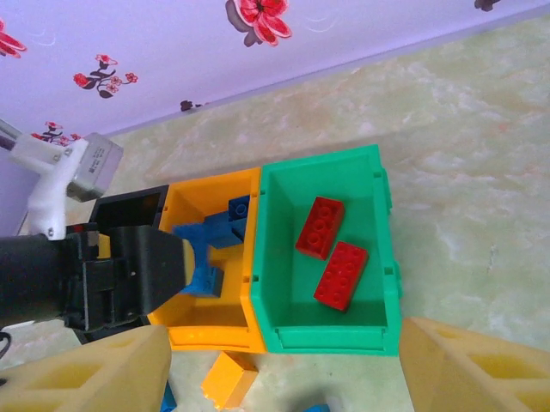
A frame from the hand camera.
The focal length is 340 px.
Which is farther away in this picture, the surface at (335, 100) or the surface at (281, 186)?
surface at (335, 100)
Which is farther away in this picture, the surface at (381, 81) or the surface at (341, 266)?
surface at (381, 81)
Which is farther away in this picture, the surface at (330, 370) or the surface at (81, 21)?
surface at (81, 21)
I need to know if the surface at (229, 29) is closer than 24 centimetres to the camera. Yes or no?
No.
Measure the straight-line distance from the surface at (81, 21) to the surface at (341, 266). Answer in centimetres. Number only.
50.7
So how far is the surface at (281, 186) from the surface at (381, 81) (centimetres)? Number only.
21.9
